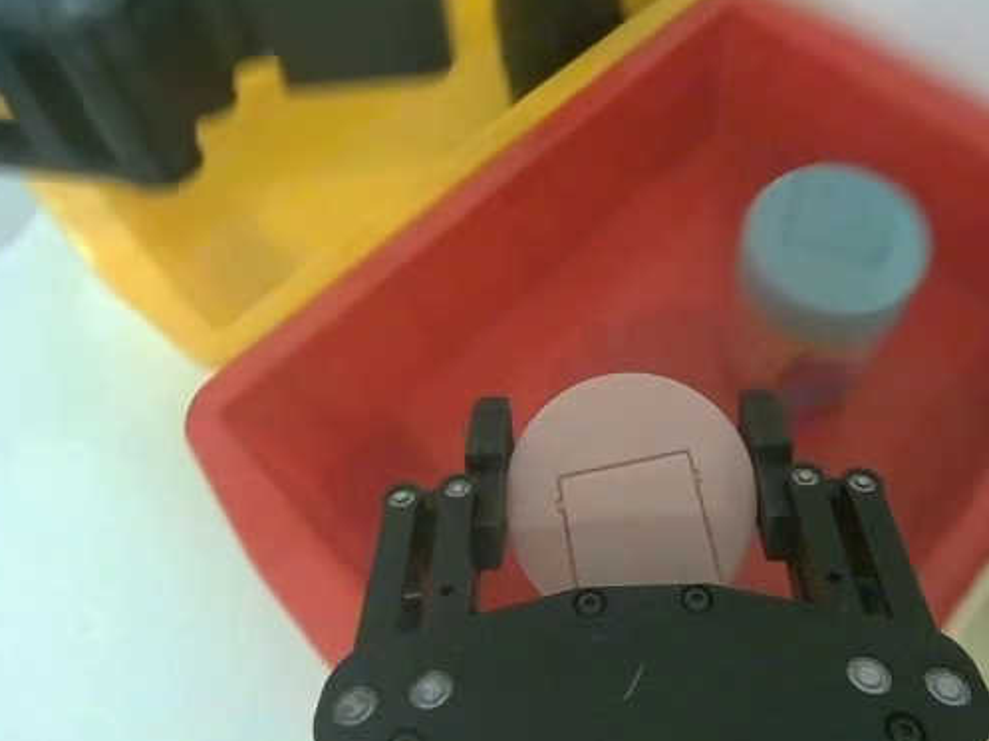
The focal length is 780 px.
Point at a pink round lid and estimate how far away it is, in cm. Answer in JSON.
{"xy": [628, 471], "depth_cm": 14.0}
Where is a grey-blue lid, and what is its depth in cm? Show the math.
Position in the image: (837, 239)
Endpoints: (749, 211), (912, 293)
Size in pixels = √((912 − 749)² + (293 − 211)²) = 182 px
Physical size ≈ 4.8 cm
Distance from the camera = focal length × physical size / size in pixels = 780 × 4.8 / 182 = 20.6 cm
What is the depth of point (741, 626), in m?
0.108
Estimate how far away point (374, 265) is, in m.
0.236
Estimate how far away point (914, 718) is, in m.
0.095
